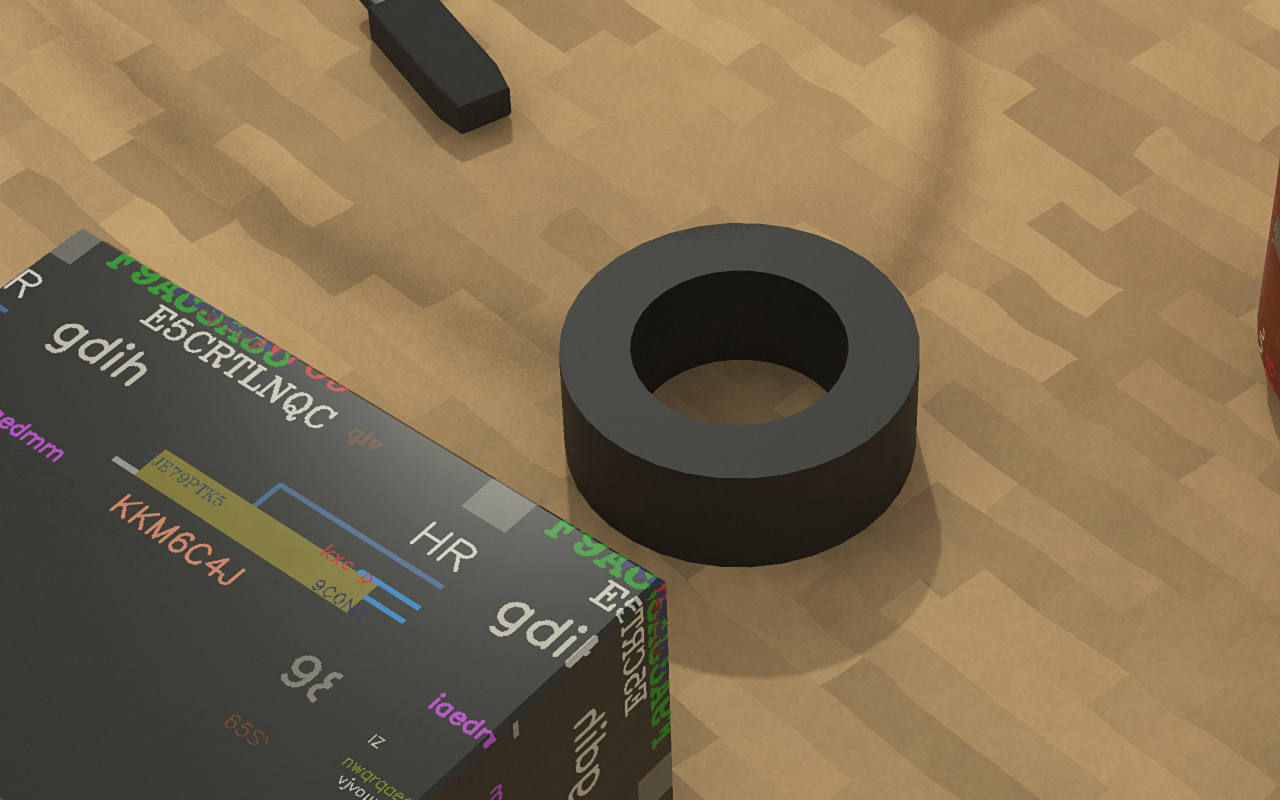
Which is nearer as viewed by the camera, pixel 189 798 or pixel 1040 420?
pixel 189 798

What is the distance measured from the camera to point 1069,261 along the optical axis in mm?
544

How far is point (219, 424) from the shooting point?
435 mm

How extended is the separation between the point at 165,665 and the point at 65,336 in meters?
0.06

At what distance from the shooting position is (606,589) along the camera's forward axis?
0.41m

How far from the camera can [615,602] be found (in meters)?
0.41

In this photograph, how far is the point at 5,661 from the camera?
40.9cm

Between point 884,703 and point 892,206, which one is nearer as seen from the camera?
point 884,703

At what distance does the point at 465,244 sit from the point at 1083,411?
10.2 cm

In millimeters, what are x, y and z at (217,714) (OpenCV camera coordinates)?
(-49, 37, 402)

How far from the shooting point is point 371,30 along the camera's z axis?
22.97 inches

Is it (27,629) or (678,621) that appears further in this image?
(678,621)

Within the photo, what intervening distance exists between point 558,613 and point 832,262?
0.399ft

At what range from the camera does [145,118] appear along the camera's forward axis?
0.57 metres

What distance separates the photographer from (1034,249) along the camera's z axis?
1.791ft

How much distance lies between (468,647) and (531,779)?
0.02 metres

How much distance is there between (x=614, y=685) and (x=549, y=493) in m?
0.10

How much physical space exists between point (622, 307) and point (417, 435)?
0.279 ft

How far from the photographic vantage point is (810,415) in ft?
1.63

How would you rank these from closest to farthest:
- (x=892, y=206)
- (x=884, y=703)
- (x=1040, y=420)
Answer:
(x=884, y=703)
(x=1040, y=420)
(x=892, y=206)

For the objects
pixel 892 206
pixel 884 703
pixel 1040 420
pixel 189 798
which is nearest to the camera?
pixel 189 798

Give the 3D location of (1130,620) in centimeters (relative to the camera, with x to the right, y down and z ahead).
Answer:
(7.0, 3.1, 49.2)

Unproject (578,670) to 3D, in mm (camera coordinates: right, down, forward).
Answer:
(-7, 32, 408)
